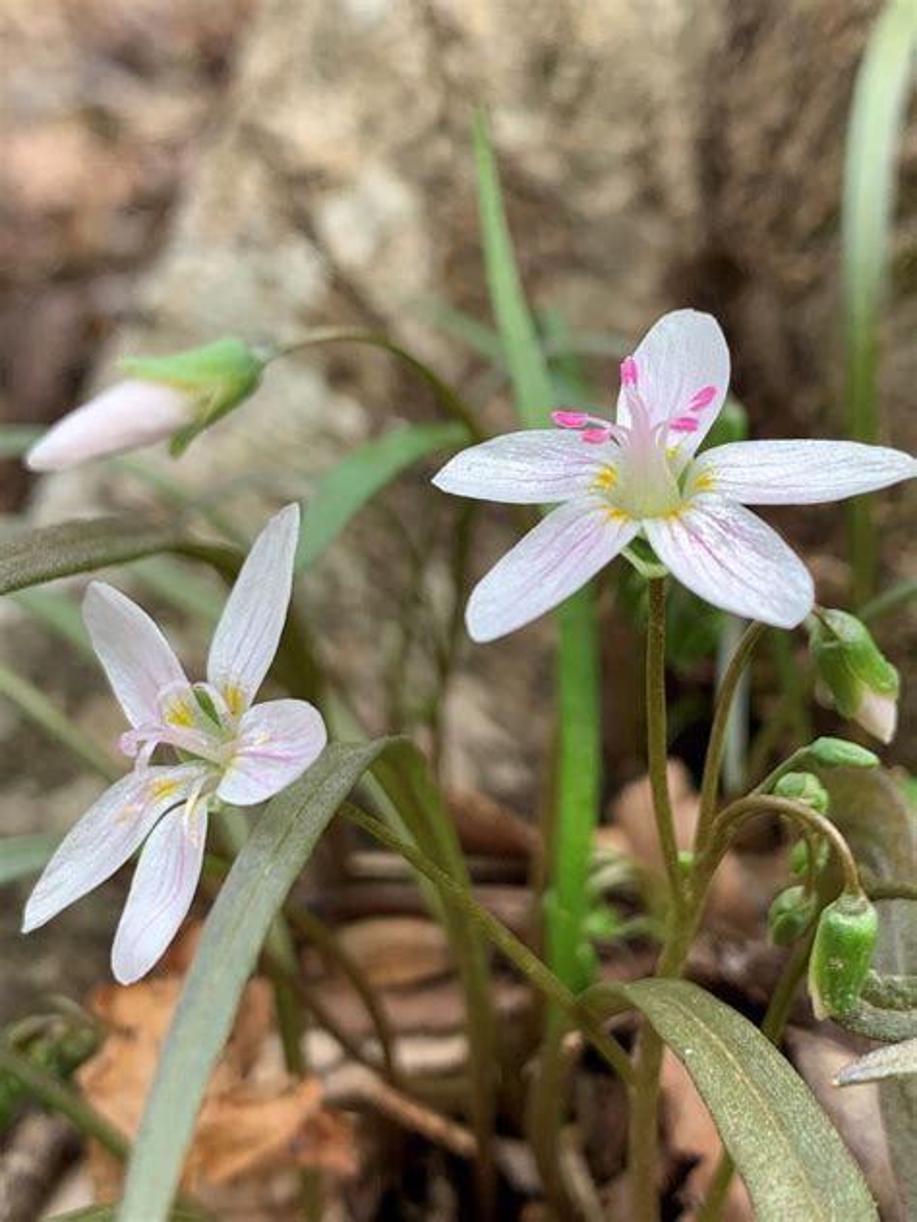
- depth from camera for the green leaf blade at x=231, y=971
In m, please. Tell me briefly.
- Depth: 0.074 m.
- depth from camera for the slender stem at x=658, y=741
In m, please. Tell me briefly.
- Depth: 0.084 m.
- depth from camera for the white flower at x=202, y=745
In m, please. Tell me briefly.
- Depth: 0.087 m.
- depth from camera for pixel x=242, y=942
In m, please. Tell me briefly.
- Depth: 0.074 m.
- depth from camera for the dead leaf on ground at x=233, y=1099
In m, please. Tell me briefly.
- Depth: 0.118 m.
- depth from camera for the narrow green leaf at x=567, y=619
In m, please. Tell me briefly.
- Depth: 0.112 m.
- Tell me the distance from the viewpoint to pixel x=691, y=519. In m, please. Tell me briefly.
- 0.083 m from the camera.
